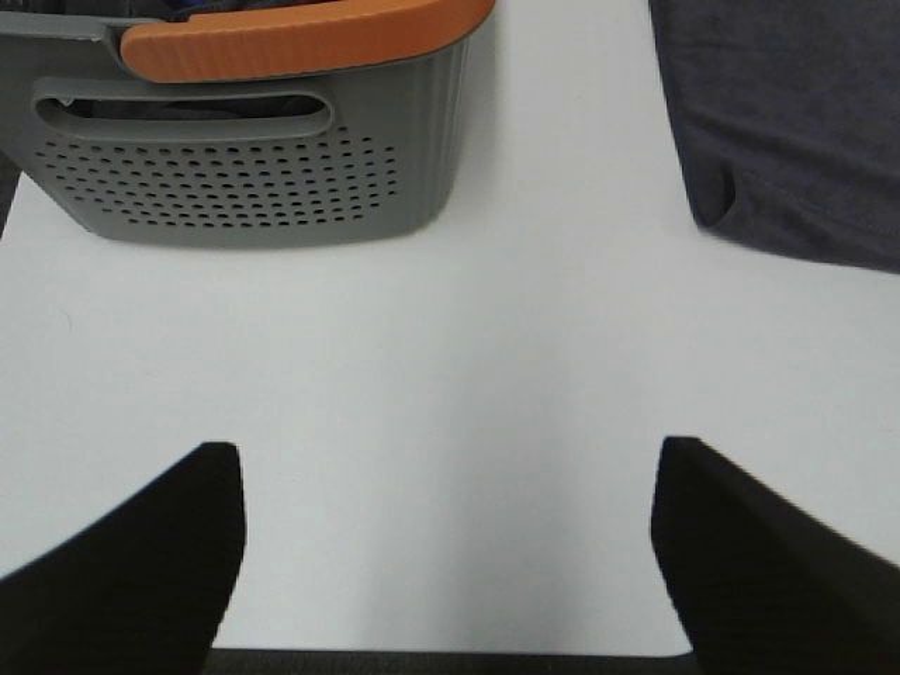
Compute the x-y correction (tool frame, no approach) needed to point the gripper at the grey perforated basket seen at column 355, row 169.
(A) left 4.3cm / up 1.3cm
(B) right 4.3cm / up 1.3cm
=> (A) left 4.3cm / up 1.3cm
